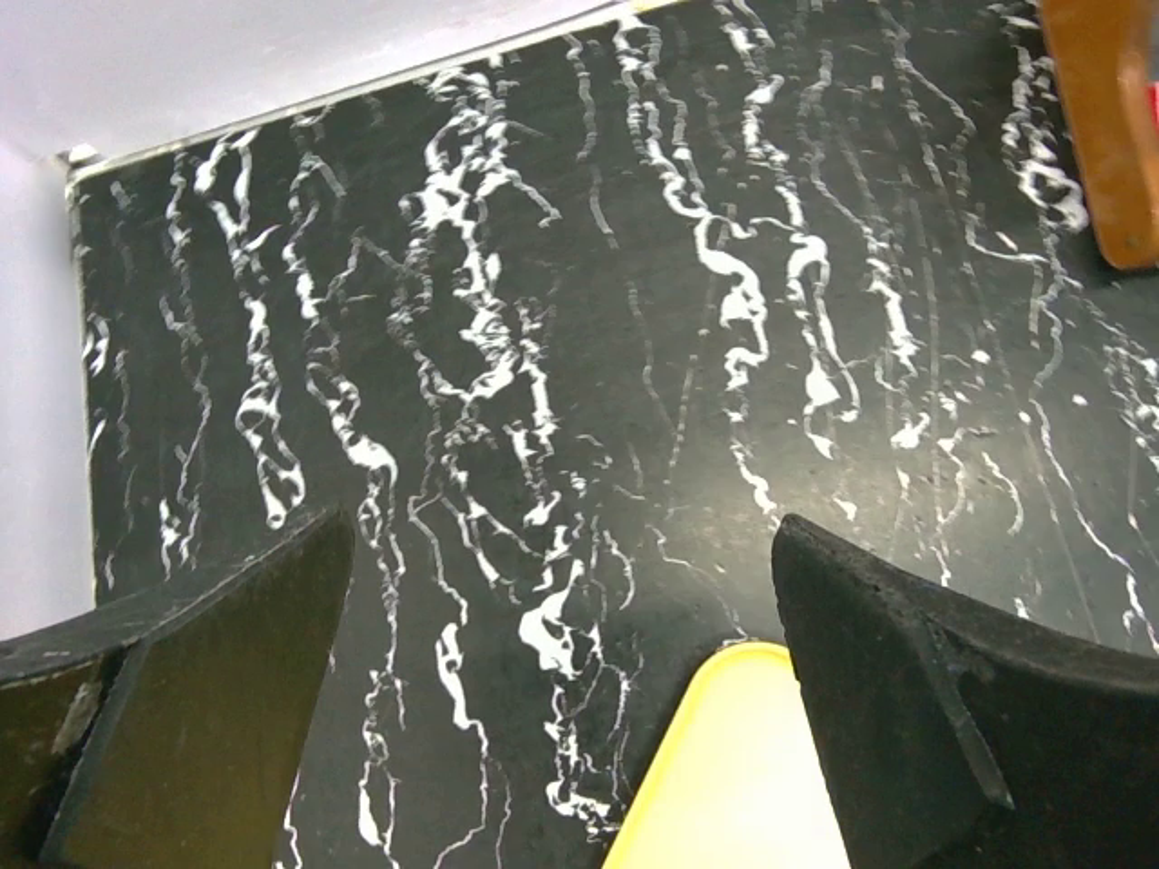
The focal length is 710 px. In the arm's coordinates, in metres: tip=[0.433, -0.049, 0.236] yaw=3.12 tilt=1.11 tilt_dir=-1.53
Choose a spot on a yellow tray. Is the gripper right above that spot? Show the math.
Yellow tray: at (734, 795)
Going straight down, the gripper lands at: (621, 575)
Offset right in the picture ≈ 0.052 m
Offset up in the picture ≈ -0.101 m
Picture right, in the arm's axes = (cos(yaw), sin(yaw)) = (cos(3.12), sin(3.12)) = (-1.000, 0.022)
Picture up, in the arm's axes = (-sin(yaw), cos(yaw)) = (-0.022, -1.000)
Move = offset right · picture right + offset up · picture up = 0.052 · (-1.000, 0.022) + (-0.101) · (-0.022, -1.000) = (-0.050, 0.102) m
Target = tip + move = (0.433, -0.049) + (-0.050, 0.102) = (0.383, 0.053) m
Length of the move = √((-0.050)² + 0.102²) = 0.114 m
Lined up (within 0.02 m)? 0.114 ≥ 0.02, so no
